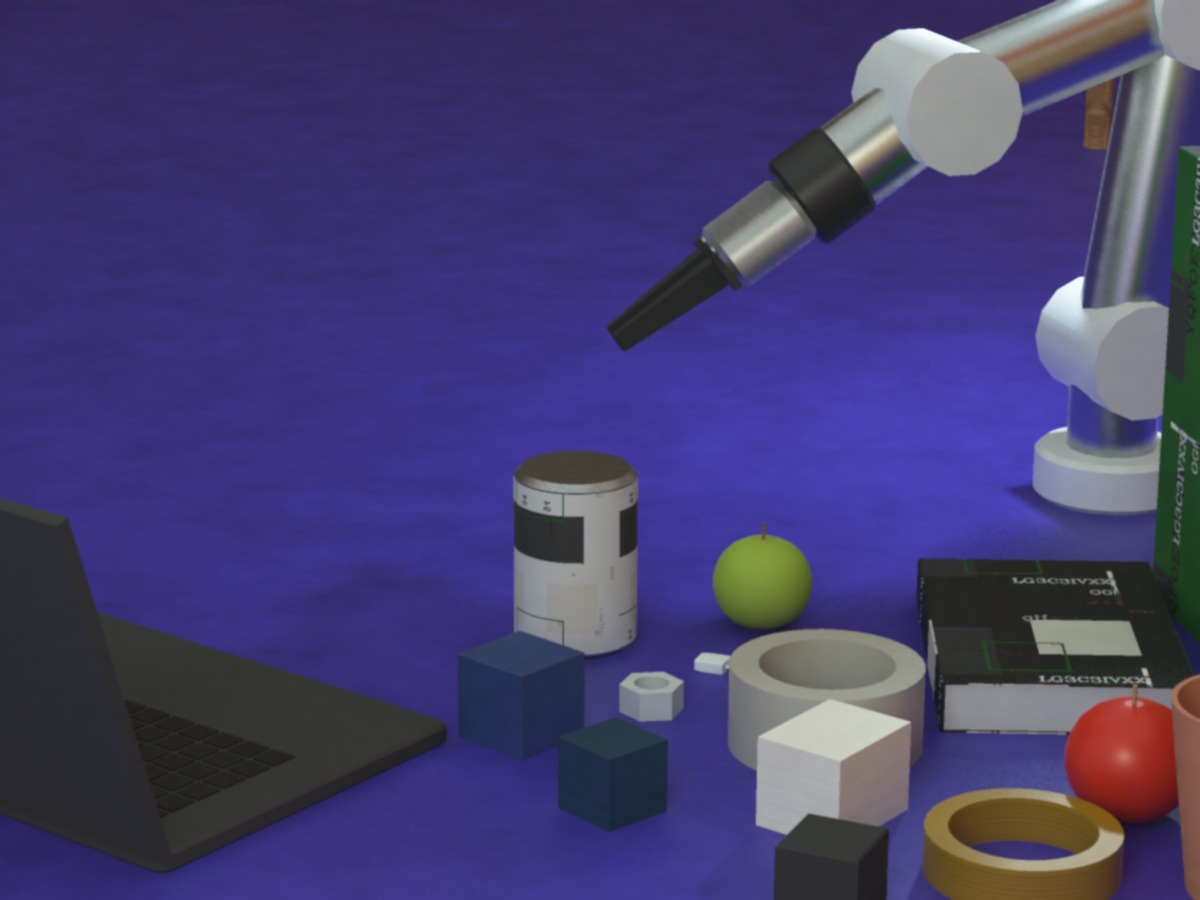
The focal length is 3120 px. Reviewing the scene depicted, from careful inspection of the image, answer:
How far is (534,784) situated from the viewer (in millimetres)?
1682

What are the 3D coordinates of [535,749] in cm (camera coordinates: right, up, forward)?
(-3.6, -16.5, 171.8)

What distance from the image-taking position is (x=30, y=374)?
2.43 meters

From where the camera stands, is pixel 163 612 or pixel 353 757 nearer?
pixel 353 757

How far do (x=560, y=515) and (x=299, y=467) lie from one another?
0.43 meters

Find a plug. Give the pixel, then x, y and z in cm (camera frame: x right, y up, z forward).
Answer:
(712,663), at (6.6, -12.5, 183.4)

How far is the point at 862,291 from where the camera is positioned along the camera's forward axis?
2.69 metres

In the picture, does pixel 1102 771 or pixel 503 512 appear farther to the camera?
pixel 503 512

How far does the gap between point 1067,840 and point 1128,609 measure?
28.6 centimetres

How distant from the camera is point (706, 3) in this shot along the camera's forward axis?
412.6cm

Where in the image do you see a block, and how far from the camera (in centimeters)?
(520, 694), 170.1 centimeters

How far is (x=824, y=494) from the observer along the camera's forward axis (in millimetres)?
2158

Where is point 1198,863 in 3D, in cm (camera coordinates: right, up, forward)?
(29.5, -20.4, 153.7)

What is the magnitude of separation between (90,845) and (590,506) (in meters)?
0.38

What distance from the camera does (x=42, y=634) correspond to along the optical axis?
1.52 metres

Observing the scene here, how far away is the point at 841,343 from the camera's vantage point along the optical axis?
2530 millimetres

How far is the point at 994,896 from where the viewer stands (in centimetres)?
153.3

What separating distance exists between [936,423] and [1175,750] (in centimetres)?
79.8

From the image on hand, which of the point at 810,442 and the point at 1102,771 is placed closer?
the point at 1102,771
